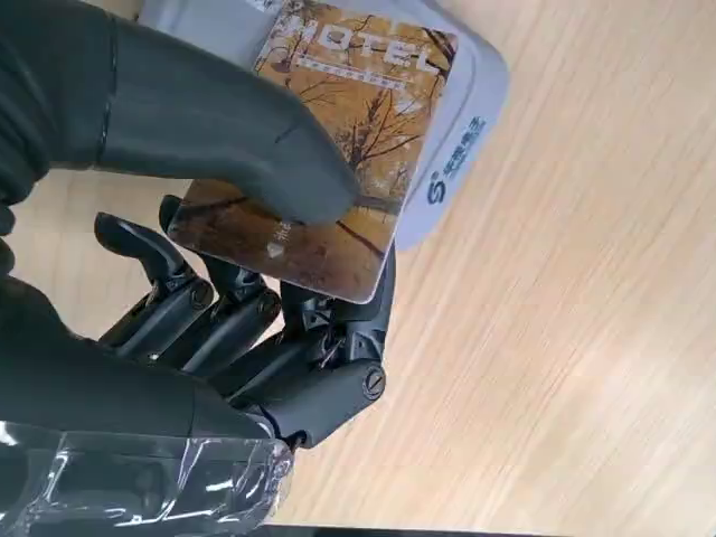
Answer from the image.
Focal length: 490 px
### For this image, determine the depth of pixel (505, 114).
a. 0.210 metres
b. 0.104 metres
a

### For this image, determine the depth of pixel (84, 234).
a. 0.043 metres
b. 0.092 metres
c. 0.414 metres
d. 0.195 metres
d

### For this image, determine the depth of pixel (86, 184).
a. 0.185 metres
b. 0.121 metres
a

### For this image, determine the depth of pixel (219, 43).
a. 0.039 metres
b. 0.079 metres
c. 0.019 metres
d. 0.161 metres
d

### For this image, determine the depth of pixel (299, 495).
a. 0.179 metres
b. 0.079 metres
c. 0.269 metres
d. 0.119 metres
c

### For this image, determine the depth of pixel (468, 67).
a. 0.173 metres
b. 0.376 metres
a

